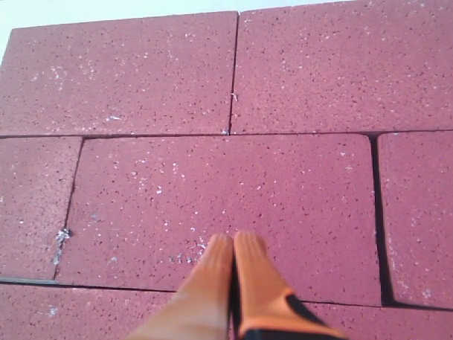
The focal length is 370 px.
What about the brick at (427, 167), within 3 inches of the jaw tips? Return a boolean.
false
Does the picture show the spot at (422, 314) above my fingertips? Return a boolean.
false
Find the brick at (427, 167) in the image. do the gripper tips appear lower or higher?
lower
